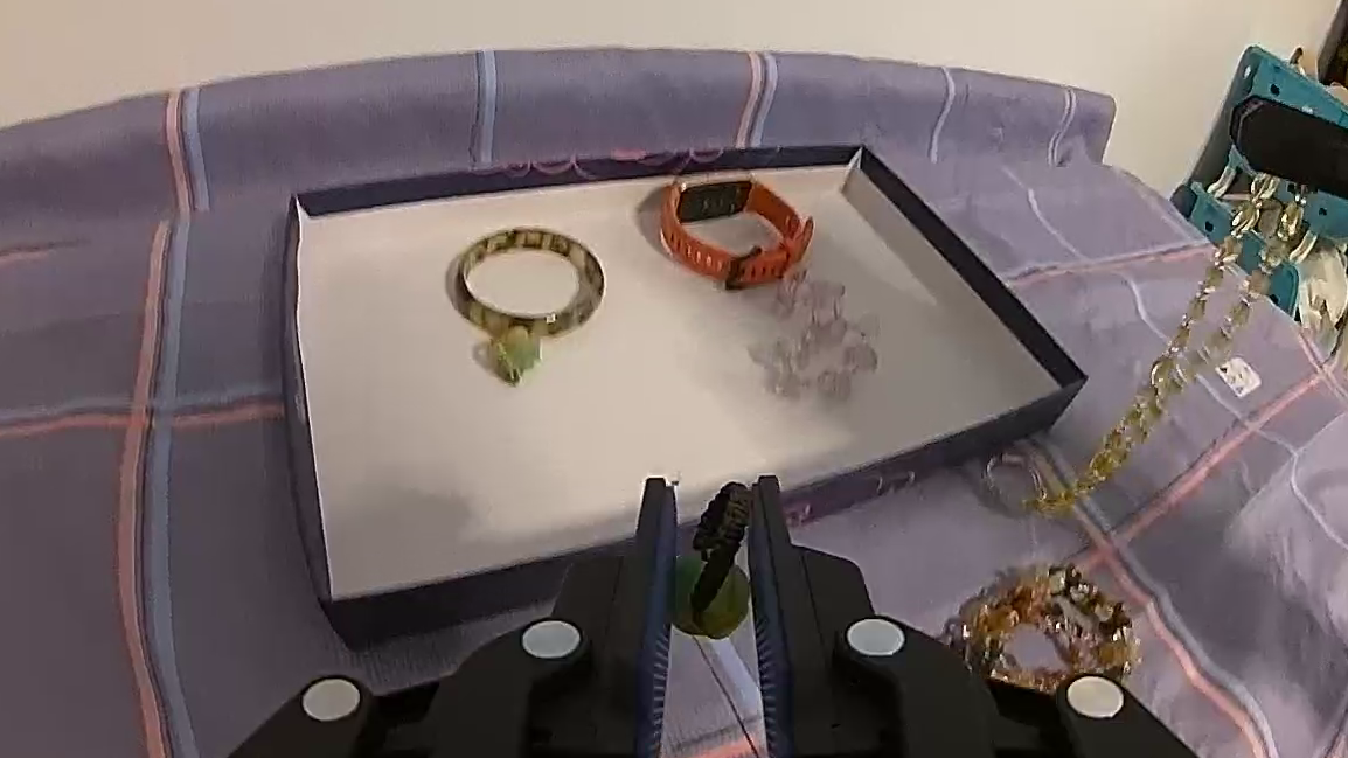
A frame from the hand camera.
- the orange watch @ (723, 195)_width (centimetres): 6.9
